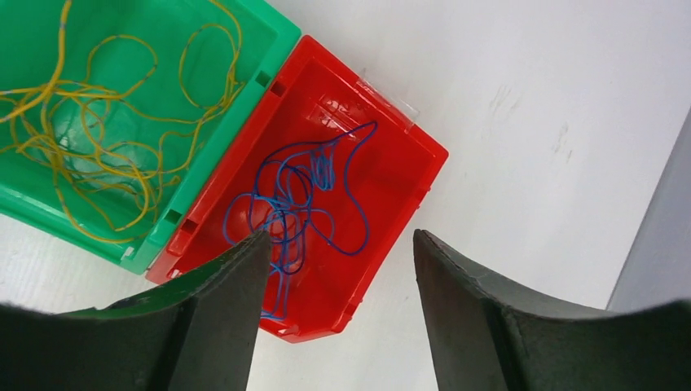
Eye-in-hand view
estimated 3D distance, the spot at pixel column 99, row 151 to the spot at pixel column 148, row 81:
6 centimeters
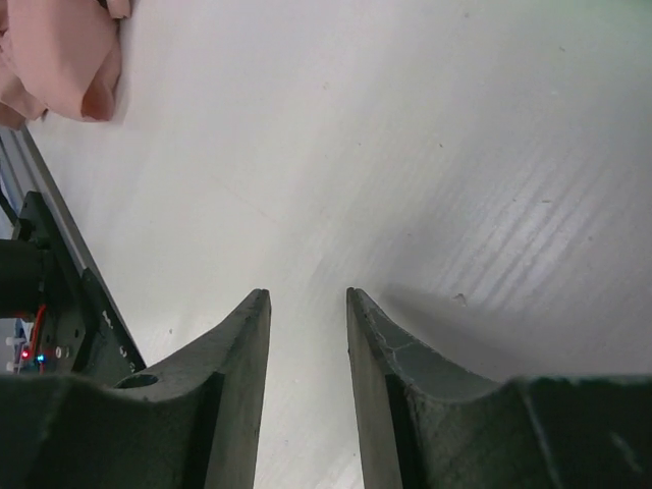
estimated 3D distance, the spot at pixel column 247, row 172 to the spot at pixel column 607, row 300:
15 centimeters
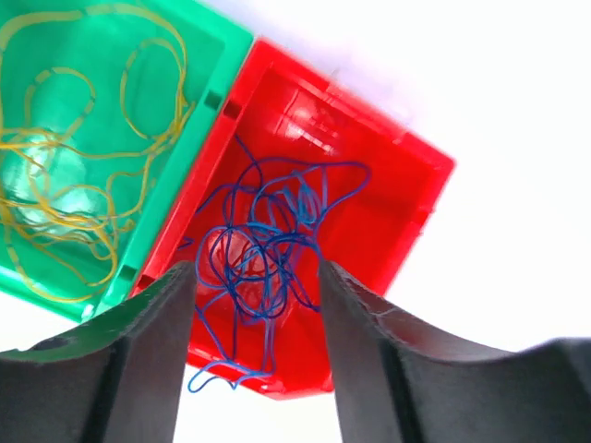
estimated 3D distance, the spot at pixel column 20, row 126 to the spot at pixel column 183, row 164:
12 centimeters
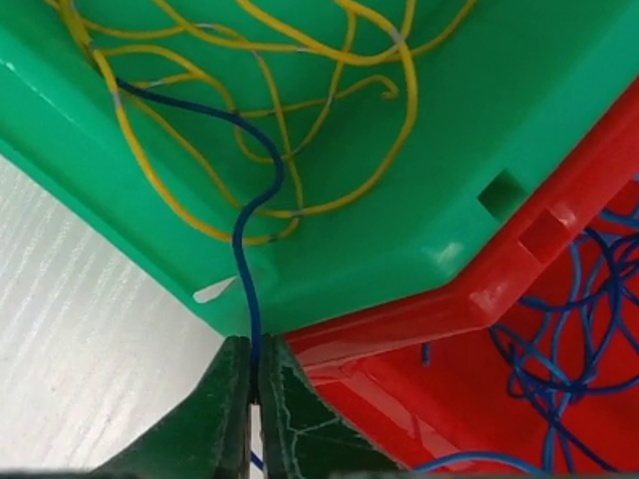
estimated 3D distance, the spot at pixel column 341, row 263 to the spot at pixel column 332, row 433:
4 centimeters
